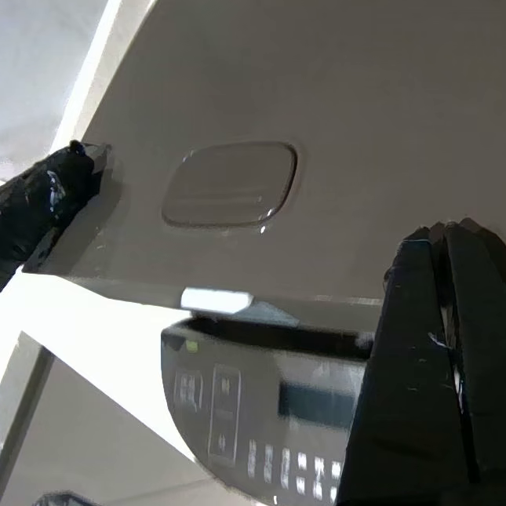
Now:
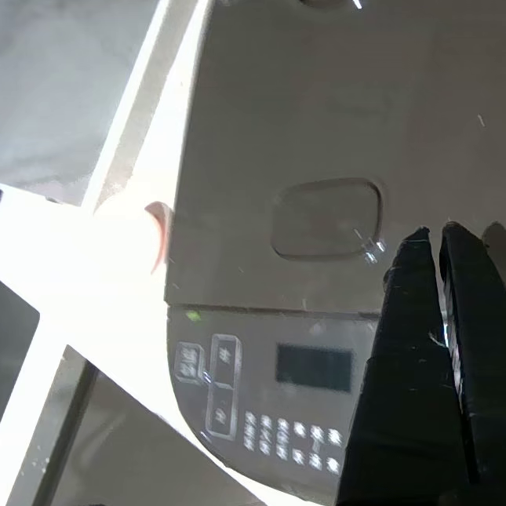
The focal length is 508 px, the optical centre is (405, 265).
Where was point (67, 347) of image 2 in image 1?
[22, 332]
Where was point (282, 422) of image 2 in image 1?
[286, 453]
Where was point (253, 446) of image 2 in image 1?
[255, 472]
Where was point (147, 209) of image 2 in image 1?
hidden
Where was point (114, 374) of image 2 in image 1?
[76, 363]
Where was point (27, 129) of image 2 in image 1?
out of view
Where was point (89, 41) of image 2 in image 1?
[42, 13]
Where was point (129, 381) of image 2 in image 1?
[92, 371]
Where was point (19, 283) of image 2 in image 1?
out of view
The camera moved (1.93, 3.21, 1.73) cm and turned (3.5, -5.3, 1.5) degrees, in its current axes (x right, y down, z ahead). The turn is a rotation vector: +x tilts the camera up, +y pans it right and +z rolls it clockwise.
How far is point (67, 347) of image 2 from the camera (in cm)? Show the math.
Same point in image 1: (22, 332)
Lens distortion: too large to triangulate
Depth by eye ≈ 71.1 cm
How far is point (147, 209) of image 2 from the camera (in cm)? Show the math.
Same point in image 1: hidden, so can't triangulate
Depth by eye ≈ 67.8 cm
